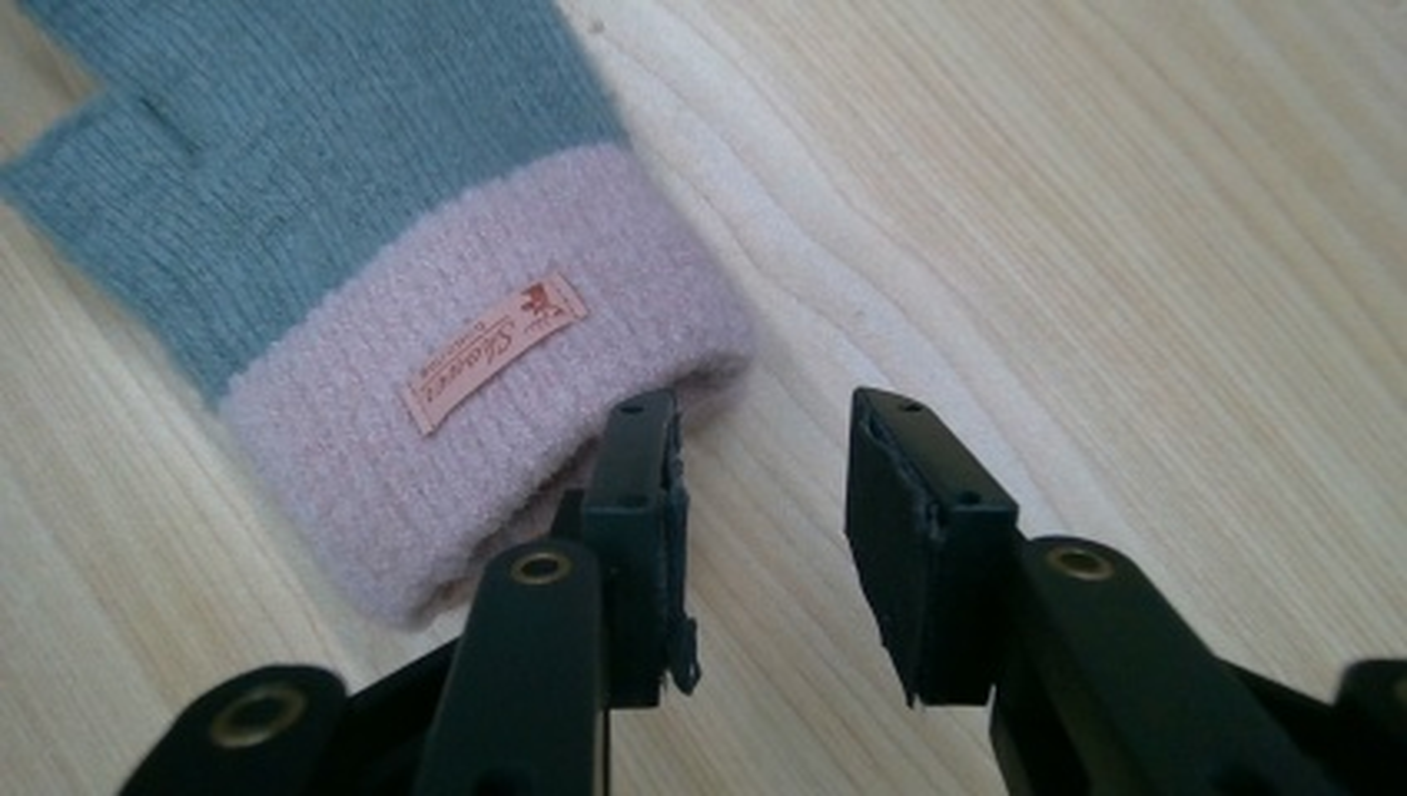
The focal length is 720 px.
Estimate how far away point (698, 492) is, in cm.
15.1
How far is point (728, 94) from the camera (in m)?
0.17
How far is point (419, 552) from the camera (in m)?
0.12
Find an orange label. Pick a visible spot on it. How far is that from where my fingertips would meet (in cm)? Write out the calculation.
Where the fingertips would meet: pixel (758, 453), depth ≈ 11.2 cm
Orange label: pixel (496, 349), depth ≈ 12.3 cm
Forward = object depth - fingertip depth = 12.3 - 11.2 = 1.1 cm
Right of the fingertips ≈ -4.4 cm
Down from the fingertips ≈ -1.7 cm
Total distance = √(forward² + right² + down²) = √(1.1² + (-4.4)² + (-1.7)²) = 4.8 cm
